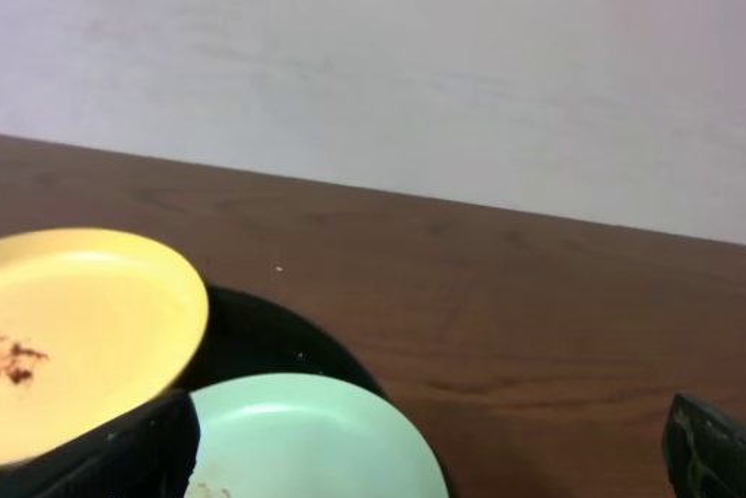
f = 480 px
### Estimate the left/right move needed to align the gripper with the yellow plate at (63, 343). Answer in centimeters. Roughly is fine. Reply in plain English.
Taken left-right from the claw, the yellow plate at (63, 343) is located 23 cm left.

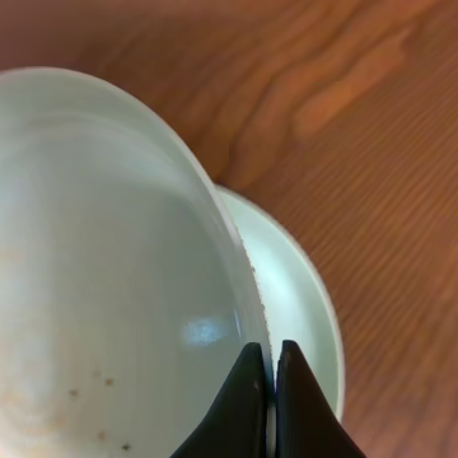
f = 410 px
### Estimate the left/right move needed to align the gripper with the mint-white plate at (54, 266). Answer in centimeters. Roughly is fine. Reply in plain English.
Taken left-right from the claw, the mint-white plate at (54, 266) is located 7 cm left.

